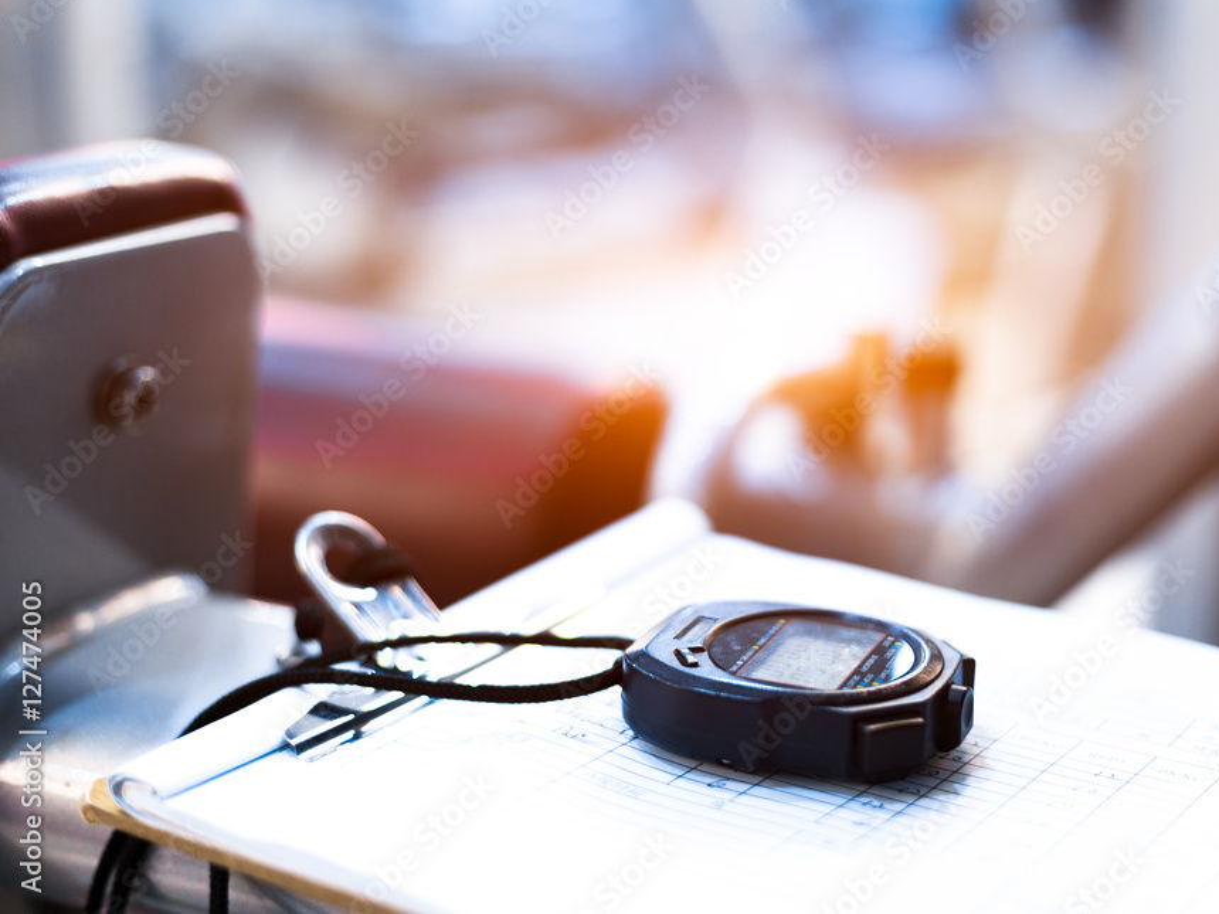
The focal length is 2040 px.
The longest side of the stopwatch display screen @ 811,653 is approximately 1.6 inches.
In the real scene, the metal clipboard clip @ 367,627 and the black stopwatch @ 797,690 are separated by 4.2 inches, point to point.
